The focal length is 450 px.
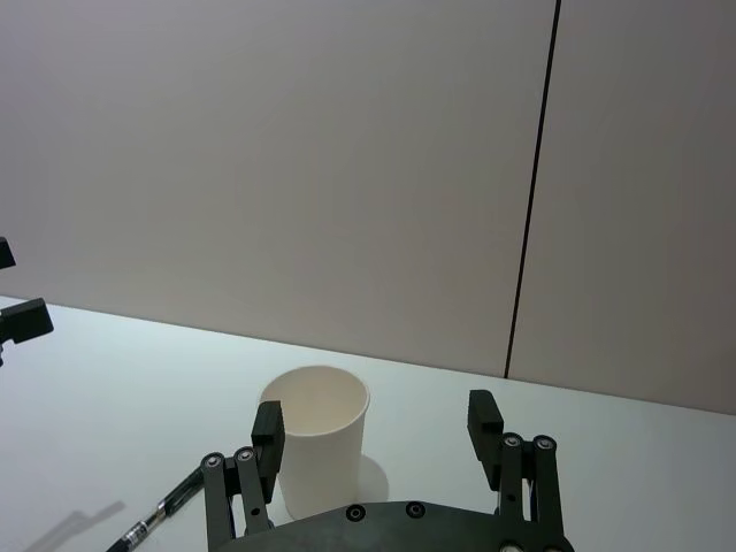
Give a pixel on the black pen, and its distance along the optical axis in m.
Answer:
(160, 519), 0.388 m

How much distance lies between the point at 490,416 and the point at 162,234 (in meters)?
0.603

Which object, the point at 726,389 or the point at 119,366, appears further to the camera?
the point at 119,366

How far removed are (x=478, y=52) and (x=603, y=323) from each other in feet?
1.046

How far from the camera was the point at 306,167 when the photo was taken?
53.9 centimetres

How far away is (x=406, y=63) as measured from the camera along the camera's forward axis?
459mm

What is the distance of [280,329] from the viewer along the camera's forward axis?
652 mm

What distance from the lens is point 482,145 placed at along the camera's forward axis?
0.468 metres

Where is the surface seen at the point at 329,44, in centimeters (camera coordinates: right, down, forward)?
(-3.8, -24.4, 47.4)

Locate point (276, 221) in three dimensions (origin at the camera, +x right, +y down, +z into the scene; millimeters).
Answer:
(-114, -71, 581)

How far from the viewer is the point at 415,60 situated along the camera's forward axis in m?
0.455

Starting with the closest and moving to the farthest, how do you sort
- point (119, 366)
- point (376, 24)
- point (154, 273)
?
point (376, 24) < point (119, 366) < point (154, 273)

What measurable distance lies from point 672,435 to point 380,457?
0.312m

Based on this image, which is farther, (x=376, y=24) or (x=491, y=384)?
(x=491, y=384)

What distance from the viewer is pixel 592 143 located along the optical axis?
43.6 centimetres

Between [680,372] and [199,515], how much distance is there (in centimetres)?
51.7

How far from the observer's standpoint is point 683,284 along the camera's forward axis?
18.11 inches

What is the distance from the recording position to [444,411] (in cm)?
51.3
